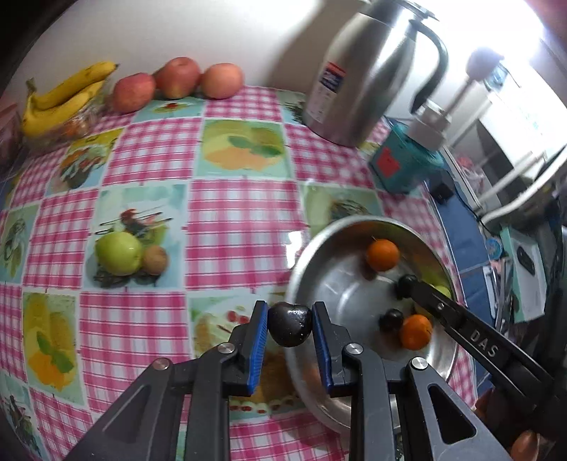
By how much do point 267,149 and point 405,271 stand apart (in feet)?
0.778

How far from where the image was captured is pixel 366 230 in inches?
8.91

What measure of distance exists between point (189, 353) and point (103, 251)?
115mm

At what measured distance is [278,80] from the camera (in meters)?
0.330

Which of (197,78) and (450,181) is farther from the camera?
(450,181)

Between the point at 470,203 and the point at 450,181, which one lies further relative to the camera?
the point at 470,203

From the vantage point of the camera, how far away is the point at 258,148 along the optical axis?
0.260 m

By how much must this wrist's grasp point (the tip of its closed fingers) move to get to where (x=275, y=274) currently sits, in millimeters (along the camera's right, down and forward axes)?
(-11, -11, 75)

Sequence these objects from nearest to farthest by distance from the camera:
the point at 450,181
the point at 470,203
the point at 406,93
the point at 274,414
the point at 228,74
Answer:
the point at 274,414 → the point at 228,74 → the point at 450,181 → the point at 406,93 → the point at 470,203

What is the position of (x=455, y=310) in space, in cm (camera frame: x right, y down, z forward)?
(10.0, 3.6, 9.8)

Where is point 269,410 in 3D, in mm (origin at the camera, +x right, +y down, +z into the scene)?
(-16, 142, 154)

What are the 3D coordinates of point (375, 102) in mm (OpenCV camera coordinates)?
(127, -211, 240)

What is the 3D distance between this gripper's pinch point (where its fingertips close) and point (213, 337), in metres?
0.085

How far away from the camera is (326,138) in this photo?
307 millimetres

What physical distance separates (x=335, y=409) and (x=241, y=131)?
34.4cm

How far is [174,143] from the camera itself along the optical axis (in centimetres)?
23.0

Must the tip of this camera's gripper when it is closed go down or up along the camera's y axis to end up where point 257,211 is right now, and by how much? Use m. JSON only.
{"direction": "up", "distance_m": 0.075}

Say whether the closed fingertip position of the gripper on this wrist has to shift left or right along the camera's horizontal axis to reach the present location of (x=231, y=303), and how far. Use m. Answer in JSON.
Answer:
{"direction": "left", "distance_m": 0.049}

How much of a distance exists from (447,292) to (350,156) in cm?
24.0

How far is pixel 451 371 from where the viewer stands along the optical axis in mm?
176

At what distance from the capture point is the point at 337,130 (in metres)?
0.291

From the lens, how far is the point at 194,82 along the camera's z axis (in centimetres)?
25.8

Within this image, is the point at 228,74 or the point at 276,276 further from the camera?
the point at 228,74

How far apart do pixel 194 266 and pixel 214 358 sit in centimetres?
13.4

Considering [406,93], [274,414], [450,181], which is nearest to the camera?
[274,414]

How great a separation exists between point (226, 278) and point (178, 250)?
5.4 centimetres

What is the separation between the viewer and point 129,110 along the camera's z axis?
230 millimetres
